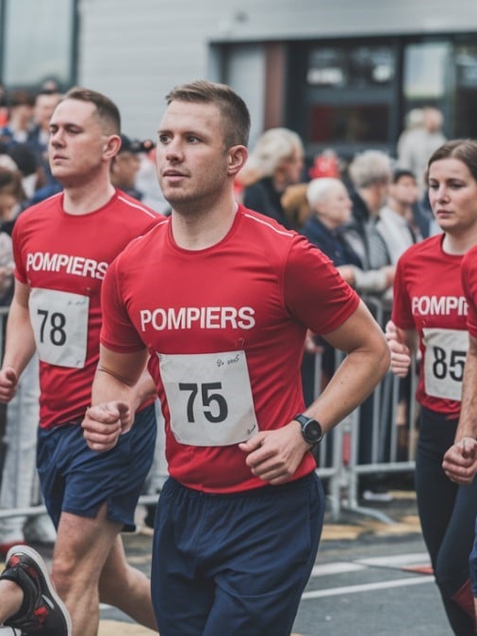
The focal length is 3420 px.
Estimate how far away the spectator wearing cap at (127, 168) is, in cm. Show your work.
Edge pixels: (125, 135), (129, 195)
Real span: about 33.4 cm
Apparent span = sqrt((129 - 125)^2 + (195 - 135)^2) = 60 px
Distance = focal length * real span / apparent span = 3420 * 33.4 / 60 = 1903.8 cm
